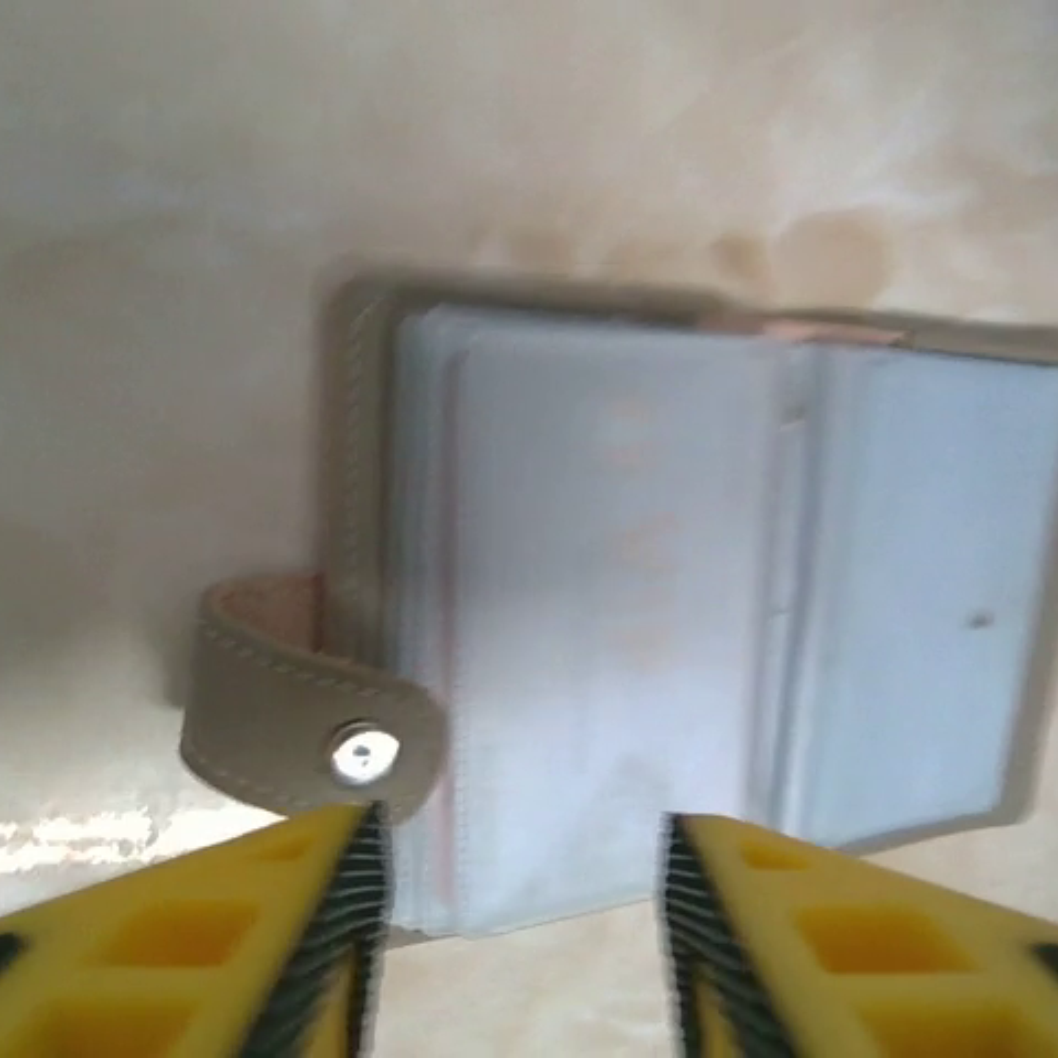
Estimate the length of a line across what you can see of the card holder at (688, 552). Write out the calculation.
True size ≈ 10.4 cm
Edge pixels: (614, 904), (675, 295)
Size in pixels = √((675 - 614)² + (904 - 295)²) = 612 px
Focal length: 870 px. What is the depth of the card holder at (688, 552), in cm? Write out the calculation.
Depth = focal length × true size / size in pixels = 870 × 10.4 / 612 = 14.8 cm
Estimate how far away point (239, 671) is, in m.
0.11
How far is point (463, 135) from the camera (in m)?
0.12
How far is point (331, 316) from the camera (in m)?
0.12
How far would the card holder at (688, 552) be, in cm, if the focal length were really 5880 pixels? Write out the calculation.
Depth = focal length × true size / size in pixels = 5880 × 10.4 / 612 = 99.9 cm
